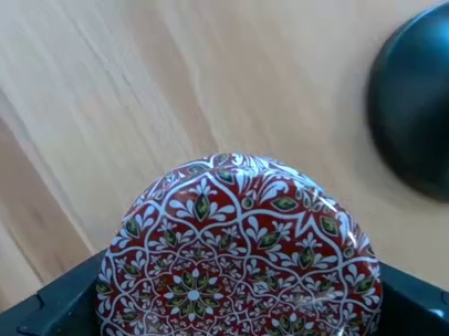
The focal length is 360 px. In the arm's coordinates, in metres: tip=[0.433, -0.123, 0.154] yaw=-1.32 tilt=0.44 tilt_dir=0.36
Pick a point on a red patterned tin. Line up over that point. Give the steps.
Red patterned tin: at (239, 280)
Where the gripper would land: (234, 260)
Offset right in the image: about 0.000 m
Offset up in the image: about -0.001 m
Image right, in the arm's axes = (cos(yaw), sin(yaw)) = (cos(-1.32), sin(-1.32)) = (0.248, -0.969)
Image up, in the arm's axes = (-sin(yaw), cos(yaw)) = (0.969, 0.248)
Move = offset right * image right + offset up * image up = 0.000 * (0.248, -0.969) + (-0.001) * (0.969, 0.248) = (-0.001, 0.000) m
Goal = tip + move = (0.433, -0.123) + (-0.001, 0.000) = (0.432, -0.123) m
Length of the move = sqrt((-0.001)^2 + 0.000^2) = 0.001 m
Lined up before the move (within 0.02 m)? 0.001 < 0.02, so yes
